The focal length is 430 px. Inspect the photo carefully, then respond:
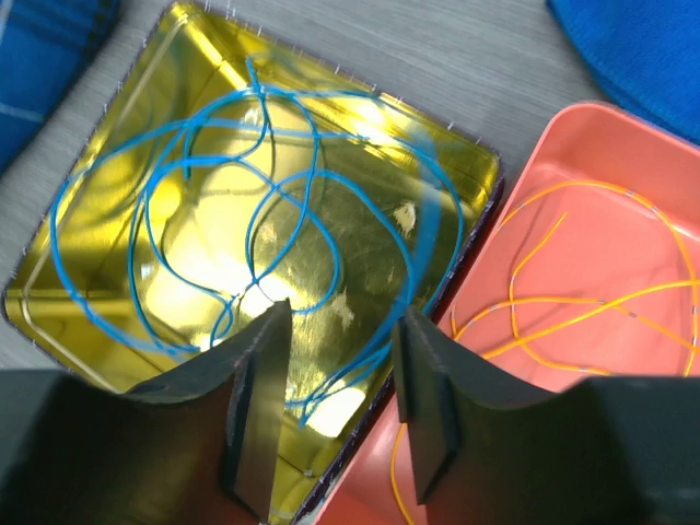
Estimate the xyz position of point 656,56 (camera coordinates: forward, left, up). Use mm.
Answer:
(176, -127, 86)

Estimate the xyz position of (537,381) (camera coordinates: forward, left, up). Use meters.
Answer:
(0.198, -0.087, -0.055)

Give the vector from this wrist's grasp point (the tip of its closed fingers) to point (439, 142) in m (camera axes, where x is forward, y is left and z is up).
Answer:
(0.029, -0.039, 0.068)

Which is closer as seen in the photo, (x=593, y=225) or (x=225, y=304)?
(x=593, y=225)

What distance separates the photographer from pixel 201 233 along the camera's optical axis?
233mm

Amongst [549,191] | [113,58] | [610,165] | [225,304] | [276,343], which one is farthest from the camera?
[113,58]

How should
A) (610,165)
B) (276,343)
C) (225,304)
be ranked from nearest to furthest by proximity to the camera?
(276,343)
(610,165)
(225,304)

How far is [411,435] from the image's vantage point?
11.5 cm

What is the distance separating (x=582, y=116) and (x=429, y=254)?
87 millimetres

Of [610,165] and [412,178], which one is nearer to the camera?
[610,165]

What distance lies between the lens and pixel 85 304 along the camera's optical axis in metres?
0.229

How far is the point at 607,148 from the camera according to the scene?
0.167 meters

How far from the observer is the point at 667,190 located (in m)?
0.173

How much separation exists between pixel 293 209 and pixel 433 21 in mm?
123

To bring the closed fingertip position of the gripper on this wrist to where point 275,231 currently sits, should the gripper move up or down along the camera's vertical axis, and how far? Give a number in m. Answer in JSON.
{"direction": "up", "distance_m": 0.034}

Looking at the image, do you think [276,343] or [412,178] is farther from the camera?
[412,178]

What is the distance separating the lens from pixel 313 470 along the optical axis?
210mm

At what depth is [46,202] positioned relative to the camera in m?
0.258

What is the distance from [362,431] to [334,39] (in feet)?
0.650

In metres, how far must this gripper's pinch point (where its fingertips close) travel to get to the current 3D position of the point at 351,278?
0.066

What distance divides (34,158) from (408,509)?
0.294 m

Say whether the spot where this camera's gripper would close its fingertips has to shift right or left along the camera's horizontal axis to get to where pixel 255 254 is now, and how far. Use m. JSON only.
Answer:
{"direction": "left", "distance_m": 0.048}

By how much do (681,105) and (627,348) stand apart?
0.351ft

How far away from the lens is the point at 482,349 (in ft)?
0.668

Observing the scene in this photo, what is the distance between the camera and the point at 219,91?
0.234 meters

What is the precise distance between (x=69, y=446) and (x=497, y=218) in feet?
0.493

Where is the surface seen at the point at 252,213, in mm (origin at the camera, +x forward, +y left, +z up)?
(228, 53, 26)
